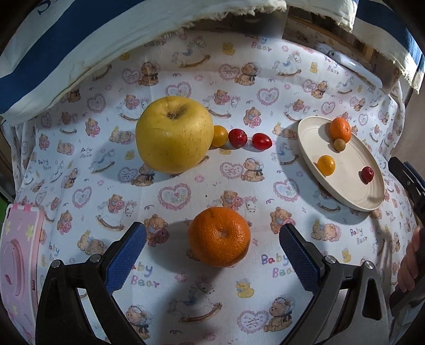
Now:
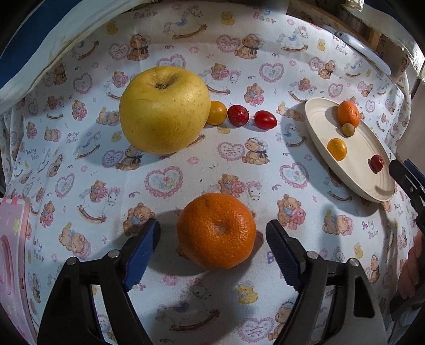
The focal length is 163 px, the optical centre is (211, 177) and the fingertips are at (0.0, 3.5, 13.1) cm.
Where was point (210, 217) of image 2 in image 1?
[214, 225]
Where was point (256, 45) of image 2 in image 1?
[254, 72]
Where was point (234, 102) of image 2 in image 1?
[234, 124]
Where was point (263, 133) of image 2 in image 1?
[260, 153]
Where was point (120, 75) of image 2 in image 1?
[132, 98]
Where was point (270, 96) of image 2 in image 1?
[267, 118]
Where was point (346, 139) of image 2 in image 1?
[337, 154]
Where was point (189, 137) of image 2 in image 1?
[196, 160]
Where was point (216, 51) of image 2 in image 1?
[218, 78]
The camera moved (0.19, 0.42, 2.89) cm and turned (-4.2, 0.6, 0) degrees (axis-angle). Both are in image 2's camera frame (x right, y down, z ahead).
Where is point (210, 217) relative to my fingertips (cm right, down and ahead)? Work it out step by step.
Same point in image 1: (214, 225)
Lens distortion: small
Without the rotation = (214, 225) rotated by (4.2, -0.6, 0) degrees = (212, 212)
Disparity in y = 212 - 217 = -5 px, too small to triangulate
Depth by eye ≈ 8.8 cm
Right of the camera = (x - centre x) * depth / focal length = (210 - 211) * 8.8 / 163 = -0.1 cm
Down from the camera = (y - centre y) * depth / focal length = (217 - 177) * 8.8 / 163 = 2.2 cm
Offset = (right, down, depth) - fingertips = (-0.1, 2.2, 8.8) - (0.0, 3.5, 13.1) = (-0.1, -1.3, -4.3) cm
Between the fingers? no
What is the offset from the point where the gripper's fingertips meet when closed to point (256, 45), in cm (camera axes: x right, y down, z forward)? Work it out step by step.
Same point in image 1: (254, 72)
Lens distortion: too large to triangulate
Depth by eye ≈ 14.2 cm
Right of the camera ≈ 5.3 cm
Down from the camera ≈ -15.7 cm
Offset = (right, down, depth) - fingertips = (5.3, -15.7, 14.2) - (0.0, 3.5, 13.1) = (5.3, -19.2, 1.1) cm
Between the fingers? no
